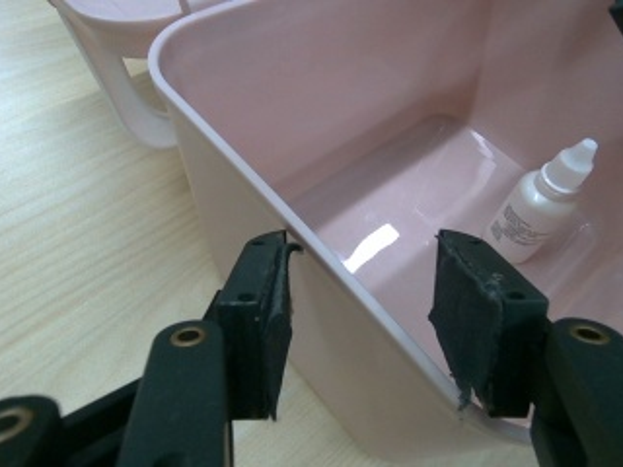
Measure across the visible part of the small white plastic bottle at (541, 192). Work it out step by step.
Physical size: about 2.8 cm
Edge pixels: (524, 178), (567, 215)
Size in the image = sqrt((567 - 524)^2 + (215 - 178)^2) = 57 px
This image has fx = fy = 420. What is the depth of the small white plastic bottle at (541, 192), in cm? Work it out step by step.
Depth = focal length * physical size / size in the image = 420 * 2.8 / 57 = 20.6 cm
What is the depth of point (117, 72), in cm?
18.0
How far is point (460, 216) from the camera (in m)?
0.268
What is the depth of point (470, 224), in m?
0.265
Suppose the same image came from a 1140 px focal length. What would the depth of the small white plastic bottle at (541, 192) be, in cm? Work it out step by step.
Depth = focal length * physical size / size in the image = 1140 * 2.8 / 57 = 56.0 cm
